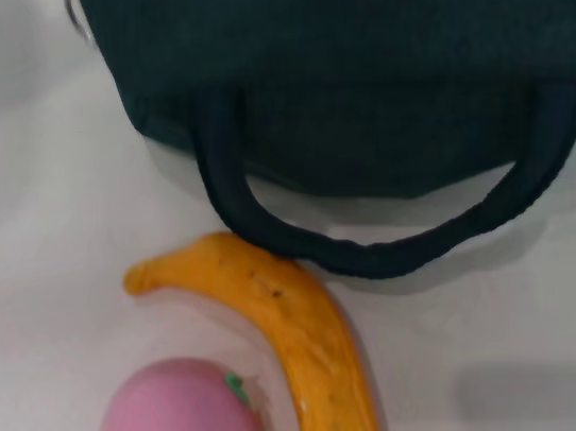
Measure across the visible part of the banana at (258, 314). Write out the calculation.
Physical size ≈ 11.4 cm
Opposite edges: (179, 252), (373, 405)
Size in the image = √((373 - 179)² + (405 - 252)²) = 247 px
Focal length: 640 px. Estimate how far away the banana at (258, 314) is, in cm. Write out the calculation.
Depth = focal length · physical size / size in the image = 640 · 11.4 / 247 = 29.5 cm
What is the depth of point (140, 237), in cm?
32.7
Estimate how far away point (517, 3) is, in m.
0.181
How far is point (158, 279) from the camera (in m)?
0.313
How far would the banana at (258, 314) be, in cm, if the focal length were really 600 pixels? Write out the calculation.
Depth = focal length · physical size / size in the image = 600 · 11.4 / 247 = 27.7 cm
